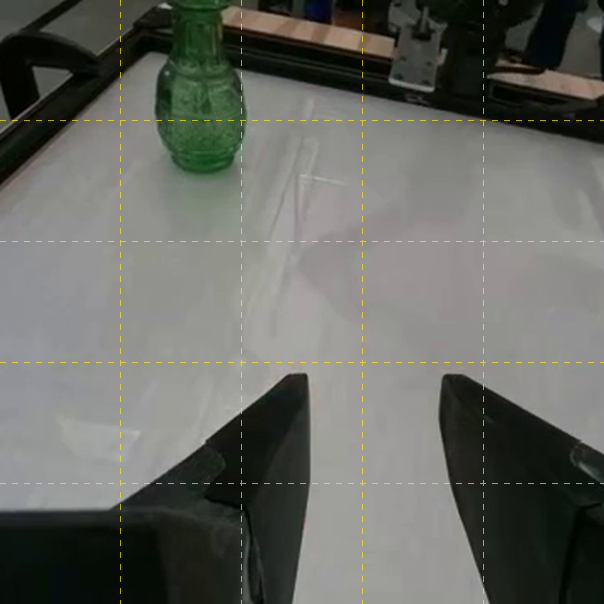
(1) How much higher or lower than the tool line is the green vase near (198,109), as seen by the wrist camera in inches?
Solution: 2.2 inches up.
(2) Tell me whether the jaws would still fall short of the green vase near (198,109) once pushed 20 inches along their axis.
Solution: No.
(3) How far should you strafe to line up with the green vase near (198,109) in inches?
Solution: 4.4 inches to the left.
